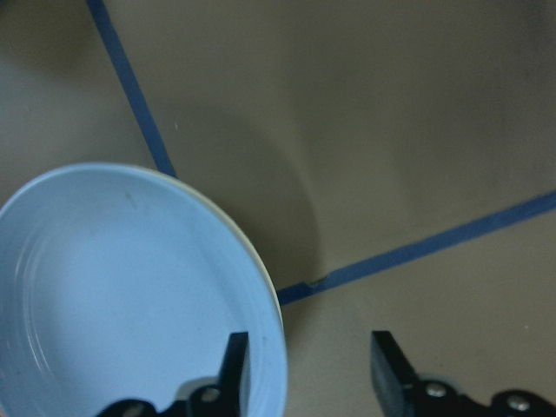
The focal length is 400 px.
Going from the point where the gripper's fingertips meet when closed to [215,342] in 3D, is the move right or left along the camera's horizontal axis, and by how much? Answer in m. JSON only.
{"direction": "left", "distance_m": 0.052}

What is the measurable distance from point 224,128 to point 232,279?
91 millimetres

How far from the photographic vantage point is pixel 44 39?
9.76 inches

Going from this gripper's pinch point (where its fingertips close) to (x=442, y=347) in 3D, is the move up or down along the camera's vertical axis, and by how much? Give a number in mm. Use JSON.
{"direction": "down", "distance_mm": 27}

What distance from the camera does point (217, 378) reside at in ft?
0.40

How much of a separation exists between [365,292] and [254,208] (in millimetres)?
84

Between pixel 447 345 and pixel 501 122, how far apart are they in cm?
13.3

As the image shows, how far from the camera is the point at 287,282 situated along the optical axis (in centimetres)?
25.0

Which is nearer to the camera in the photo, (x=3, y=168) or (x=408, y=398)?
(x=408, y=398)

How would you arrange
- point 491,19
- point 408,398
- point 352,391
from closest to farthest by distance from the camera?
point 408,398
point 491,19
point 352,391

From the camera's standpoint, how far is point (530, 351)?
23.7cm

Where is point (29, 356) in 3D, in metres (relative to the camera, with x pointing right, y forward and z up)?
(-0.167, 0.268, -0.099)

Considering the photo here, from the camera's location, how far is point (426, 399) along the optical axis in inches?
4.22

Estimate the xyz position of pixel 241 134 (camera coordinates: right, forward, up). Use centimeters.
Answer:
(-2.3, 24.0, 4.4)

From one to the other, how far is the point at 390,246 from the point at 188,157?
0.436 feet

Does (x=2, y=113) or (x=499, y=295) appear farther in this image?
(x=2, y=113)

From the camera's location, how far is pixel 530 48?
21.3 centimetres

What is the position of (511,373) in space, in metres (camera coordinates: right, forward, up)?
(0.139, 0.241, -0.099)

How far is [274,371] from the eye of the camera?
236 millimetres

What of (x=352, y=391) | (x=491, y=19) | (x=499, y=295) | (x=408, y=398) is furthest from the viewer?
(x=352, y=391)

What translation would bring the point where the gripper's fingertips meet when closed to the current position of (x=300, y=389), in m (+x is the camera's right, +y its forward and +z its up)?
(0.001, 0.100, -0.059)

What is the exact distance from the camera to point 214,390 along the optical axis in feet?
0.37

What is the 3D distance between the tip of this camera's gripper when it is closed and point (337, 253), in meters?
0.09

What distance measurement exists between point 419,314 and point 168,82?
20.5 cm

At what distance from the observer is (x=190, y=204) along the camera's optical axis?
225mm

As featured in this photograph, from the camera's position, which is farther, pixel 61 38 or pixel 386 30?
pixel 61 38

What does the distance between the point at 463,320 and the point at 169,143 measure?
8.10 inches
